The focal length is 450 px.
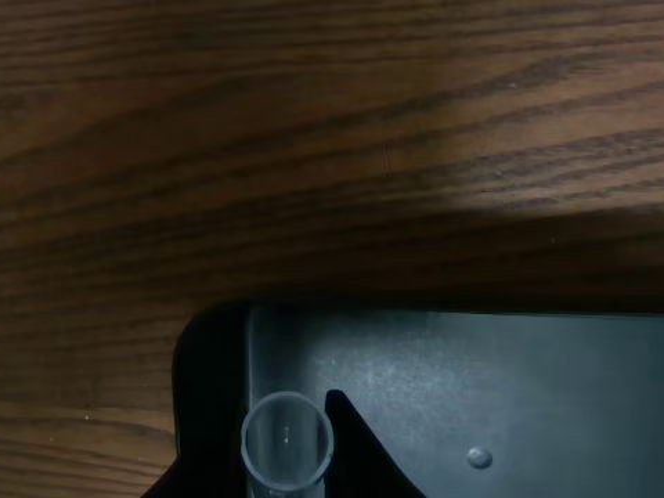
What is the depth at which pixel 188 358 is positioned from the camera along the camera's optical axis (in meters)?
0.157

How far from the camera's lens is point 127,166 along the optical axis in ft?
0.504

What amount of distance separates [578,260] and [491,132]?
1.96 inches

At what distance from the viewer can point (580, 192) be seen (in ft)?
0.489

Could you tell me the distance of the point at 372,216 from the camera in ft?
0.498

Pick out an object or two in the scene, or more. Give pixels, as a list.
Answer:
- clear test tube [287, 436]

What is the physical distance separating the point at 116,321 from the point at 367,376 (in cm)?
9.5

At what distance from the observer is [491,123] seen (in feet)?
0.482

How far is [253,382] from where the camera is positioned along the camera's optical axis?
0.519 feet

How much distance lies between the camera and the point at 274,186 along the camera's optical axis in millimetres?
152

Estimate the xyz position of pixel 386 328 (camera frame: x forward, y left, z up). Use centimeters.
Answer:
(15.5, -1.8, -2.7)

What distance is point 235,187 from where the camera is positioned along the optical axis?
0.502ft

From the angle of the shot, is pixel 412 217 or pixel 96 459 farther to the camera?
pixel 96 459

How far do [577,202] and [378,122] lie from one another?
0.068 metres

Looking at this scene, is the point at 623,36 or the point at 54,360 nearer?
the point at 623,36

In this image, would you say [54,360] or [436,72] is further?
[54,360]

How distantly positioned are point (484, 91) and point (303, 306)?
9.0 cm

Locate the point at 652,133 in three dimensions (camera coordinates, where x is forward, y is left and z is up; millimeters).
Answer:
(146, -97, 35)
